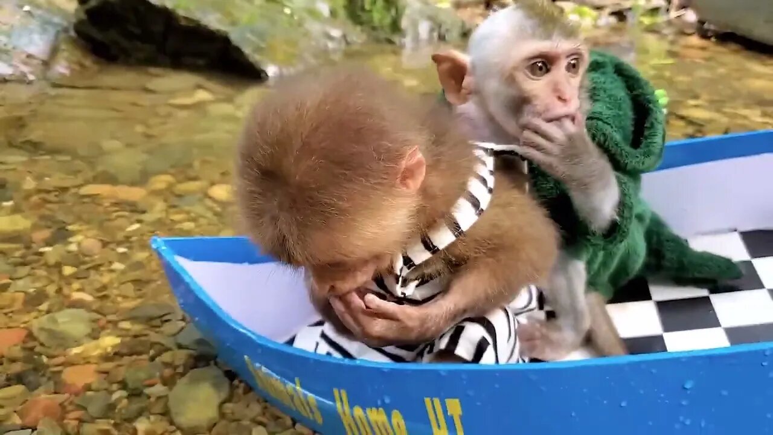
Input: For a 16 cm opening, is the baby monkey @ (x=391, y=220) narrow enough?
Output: Yes.
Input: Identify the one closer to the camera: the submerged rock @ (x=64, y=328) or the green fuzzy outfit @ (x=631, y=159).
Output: I'd say the green fuzzy outfit.
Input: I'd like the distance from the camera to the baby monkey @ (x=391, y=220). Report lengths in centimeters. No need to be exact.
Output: About 51 cm.
